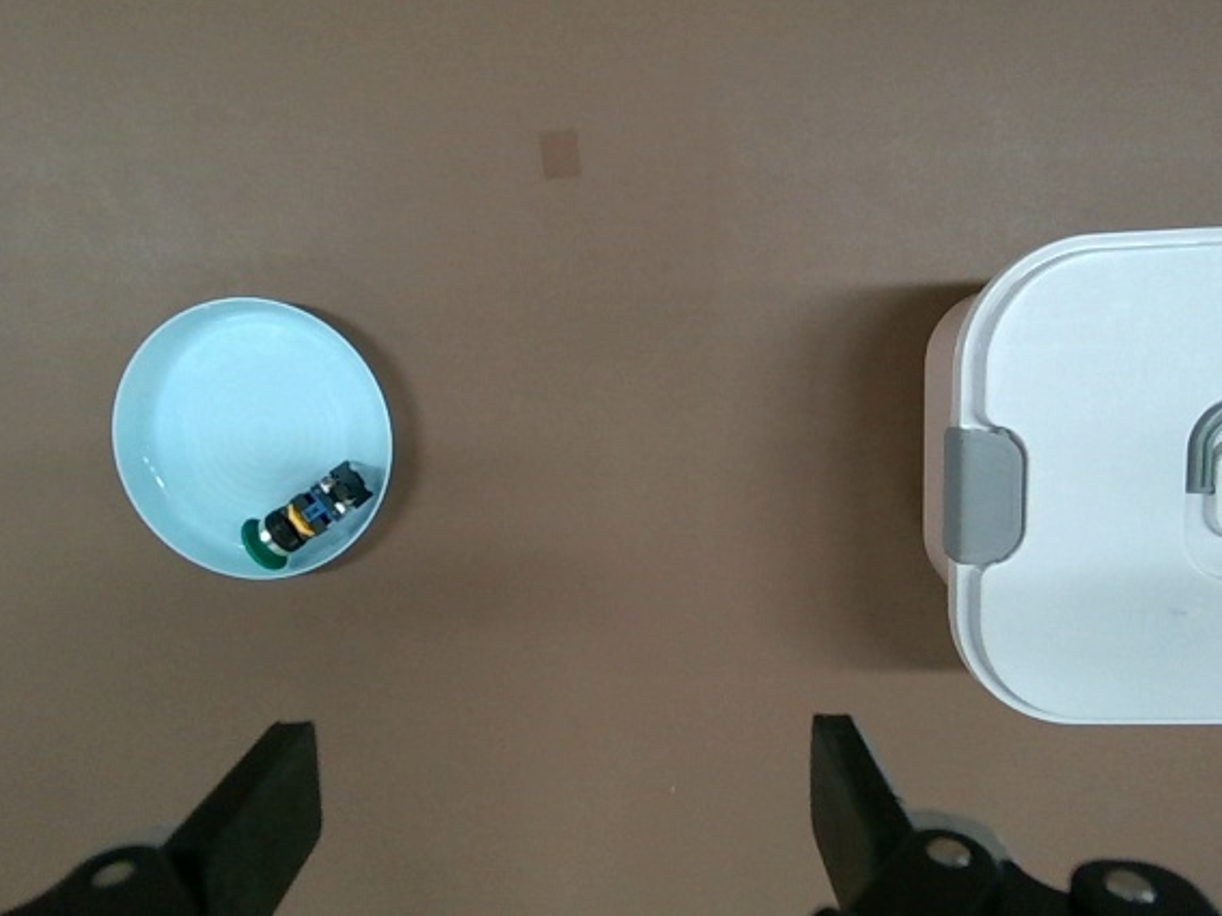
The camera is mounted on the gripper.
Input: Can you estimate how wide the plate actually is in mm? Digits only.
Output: 186
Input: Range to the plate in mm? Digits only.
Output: 554
